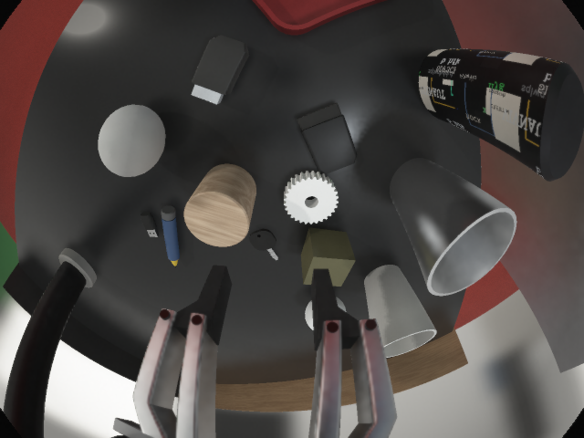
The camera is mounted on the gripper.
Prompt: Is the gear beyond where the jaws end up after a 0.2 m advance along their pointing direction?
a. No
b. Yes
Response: a

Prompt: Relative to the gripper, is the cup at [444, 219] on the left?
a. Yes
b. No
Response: b

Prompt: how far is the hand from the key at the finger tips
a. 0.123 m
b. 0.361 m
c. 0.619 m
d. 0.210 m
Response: a

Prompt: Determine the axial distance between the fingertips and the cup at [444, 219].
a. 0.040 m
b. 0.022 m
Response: b

